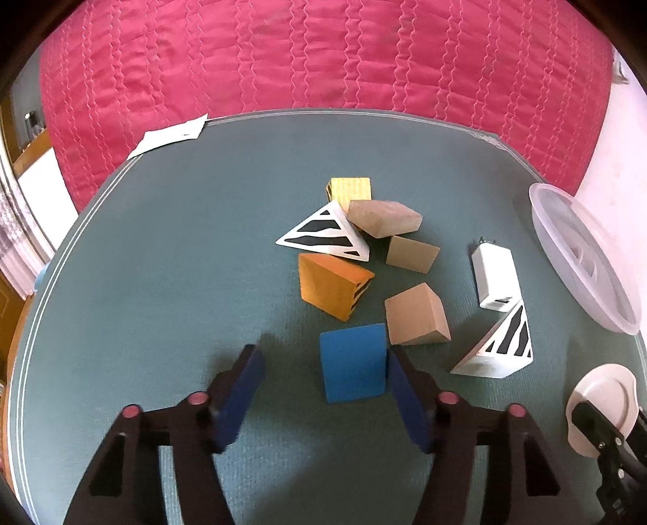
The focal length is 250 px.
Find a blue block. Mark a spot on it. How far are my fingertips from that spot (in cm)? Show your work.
Where the fingertips would meet: at (324, 348), depth ≈ 13.1 cm
Blue block: at (354, 354), depth ≈ 10.8 cm
Ahead = object depth - fingertip depth = 10.8 - 13.1 = -2.3 cm
Right of the fingertips ≈ 1.3 cm
Down from the fingertips ≈ -0.3 cm
Distance = √(ahead² + right² + down²) = √((-2.3)² + 1.3² + (-0.3)²) = 2.7 cm
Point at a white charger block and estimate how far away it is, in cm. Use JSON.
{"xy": [497, 283], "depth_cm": 13.5}
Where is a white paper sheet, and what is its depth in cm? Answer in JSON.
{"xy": [189, 130], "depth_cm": 32.9}
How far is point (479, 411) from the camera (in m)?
0.068
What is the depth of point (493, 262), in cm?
14.3
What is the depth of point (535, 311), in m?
0.145
